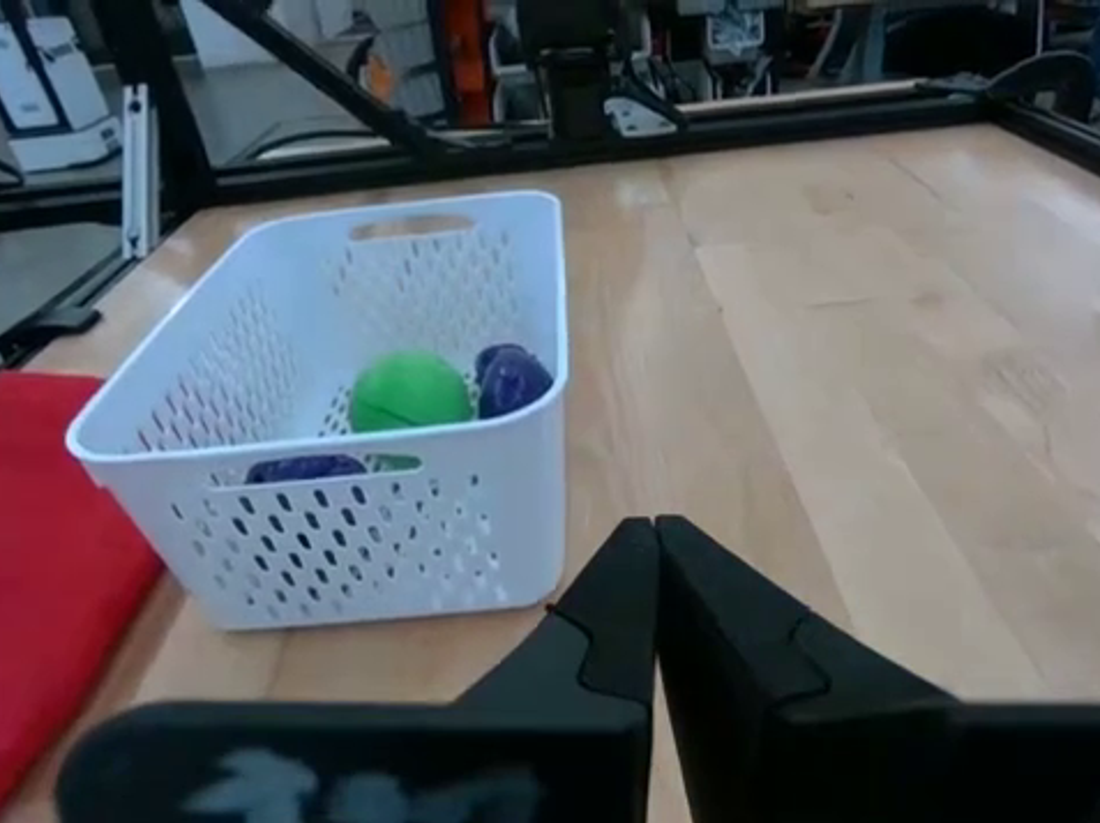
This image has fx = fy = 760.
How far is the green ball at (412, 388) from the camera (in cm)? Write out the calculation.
True size: about 4.4 cm
Endpoints: (353, 396), (463, 383)
Size in pixels = sqrt((463 - 353)^2 + (396 - 383)^2) = 111 px
Depth = focal length * true size / size in pixels = 760 * 4.4 / 111 = 30.1 cm
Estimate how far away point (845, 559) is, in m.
0.257
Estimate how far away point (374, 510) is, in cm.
21.7
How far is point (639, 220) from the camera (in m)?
0.525
